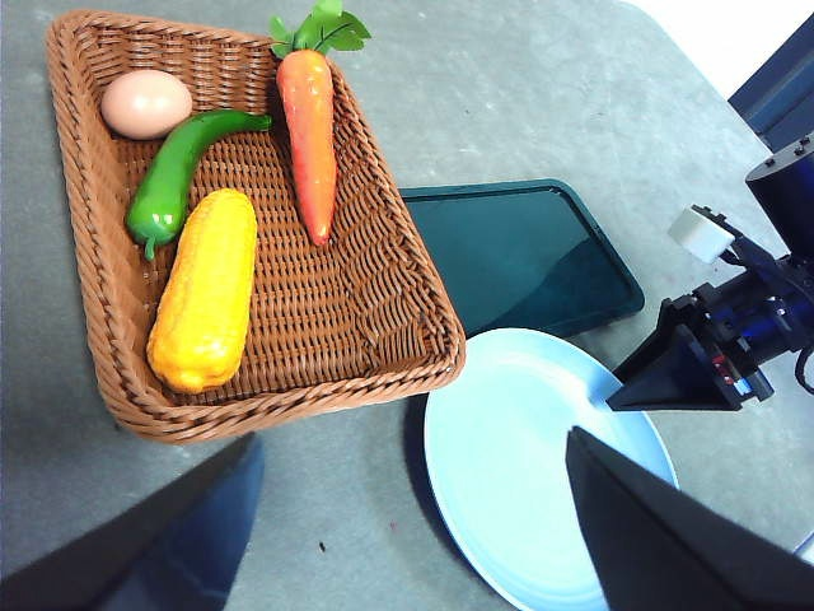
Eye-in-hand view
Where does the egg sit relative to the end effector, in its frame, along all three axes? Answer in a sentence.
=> The move is 7.0 inches left, 2.5 inches up and 11.5 inches forward.
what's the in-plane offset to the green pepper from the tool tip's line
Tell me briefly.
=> 5.9 inches left and 0.8 inches up, then it's aligned.
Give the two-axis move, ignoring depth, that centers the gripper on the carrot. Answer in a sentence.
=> Translate 3.1 inches left and 2.0 inches up.
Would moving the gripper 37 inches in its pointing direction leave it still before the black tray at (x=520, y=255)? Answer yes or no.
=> no
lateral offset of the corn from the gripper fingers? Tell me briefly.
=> 4.4 inches left, more or less.
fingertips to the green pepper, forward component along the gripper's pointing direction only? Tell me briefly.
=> Close to 10.1 inches.
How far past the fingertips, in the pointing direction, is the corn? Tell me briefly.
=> Roughly 7.2 inches.
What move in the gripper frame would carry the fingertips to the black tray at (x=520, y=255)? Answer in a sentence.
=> The fingertips will meet the black tray at (x=520, y=255) after a gripper-frame move of 3.7 inches right, 2.7 inches down and 15.7 inches forward.
